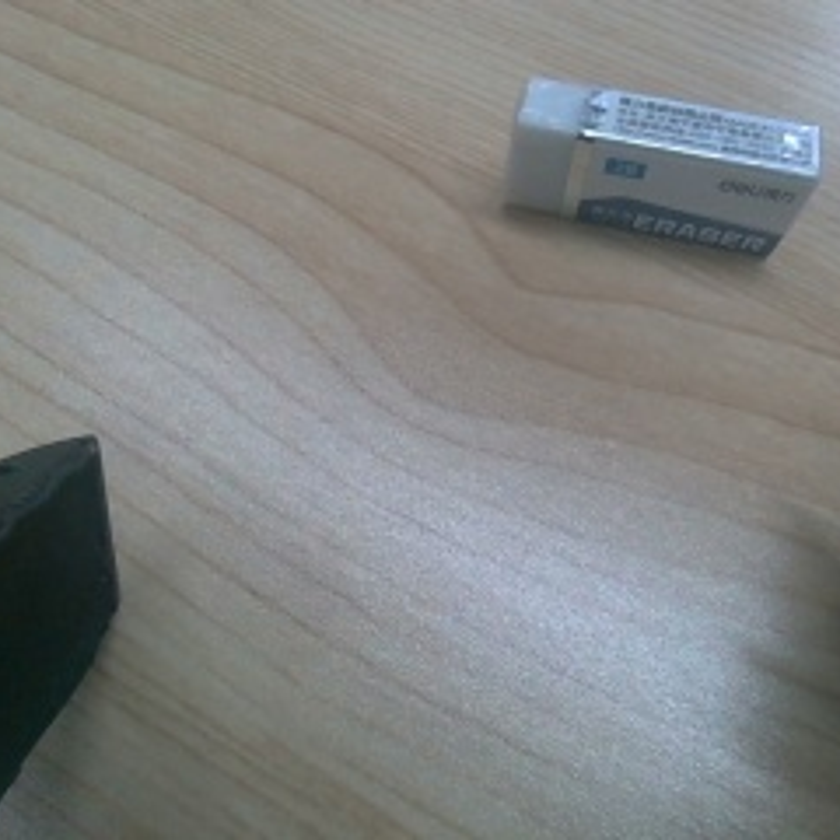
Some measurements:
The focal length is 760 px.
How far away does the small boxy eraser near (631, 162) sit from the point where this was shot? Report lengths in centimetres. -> 11
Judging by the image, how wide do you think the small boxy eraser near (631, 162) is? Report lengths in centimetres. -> 2
